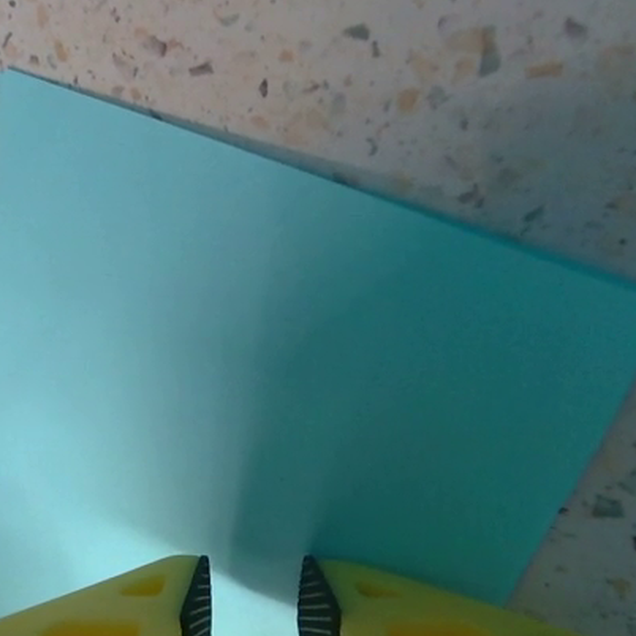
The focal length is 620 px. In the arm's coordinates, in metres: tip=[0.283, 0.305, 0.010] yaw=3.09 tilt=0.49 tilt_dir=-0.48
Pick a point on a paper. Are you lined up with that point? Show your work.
Paper: pixel (242, 361)
Spot straight below the gripper: (268, 575)
Gap right in the image ≈ -0.004 m
Gap up in the image ≈ 0.034 m
Image right, in the arm's axes = (cos(yaw), sin(yaw)) = (cos(3.09), sin(3.09)) = (-0.999, 0.052)
Image up, in the arm's axes = (-sin(yaw), cos(yaw)) = (-0.052, -0.999)
Move = gap right × image right + gap up × image up = -0.004 × (-0.999, 0.052) + 0.034 × (-0.052, -0.999) = (0.002, -0.034) m
Goal = tip + move = (0.283, 0.305) + (0.002, -0.034) = (0.285, 0.271) m
Length of the move = √(0.002² + (-0.034)²) = 0.034 m
Lined up (within 0.02 m)? 0.034 ≥ 0.02, so no
